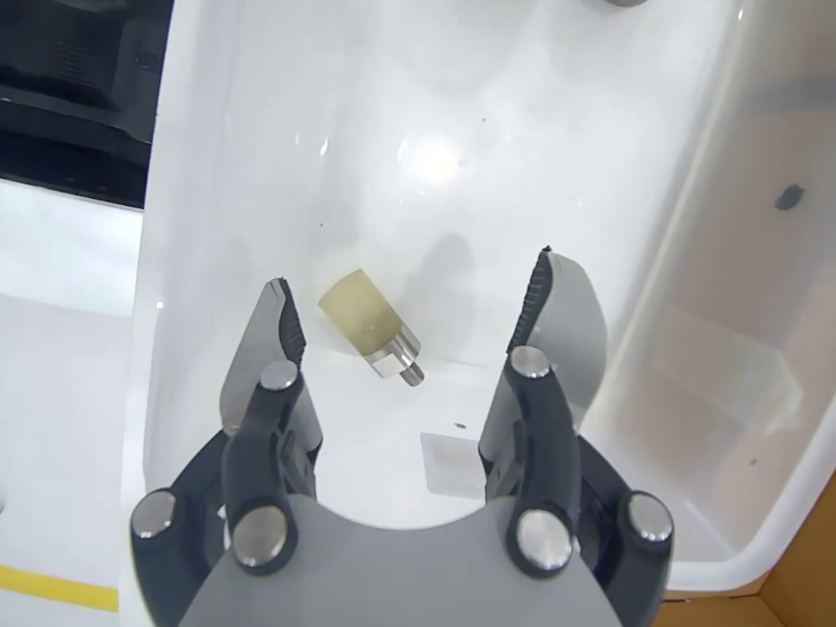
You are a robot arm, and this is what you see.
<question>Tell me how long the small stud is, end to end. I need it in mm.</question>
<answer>About 68 mm</answer>
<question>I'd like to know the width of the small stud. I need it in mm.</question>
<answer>About 26 mm</answer>
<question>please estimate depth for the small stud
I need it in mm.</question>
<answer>About 180 mm</answer>
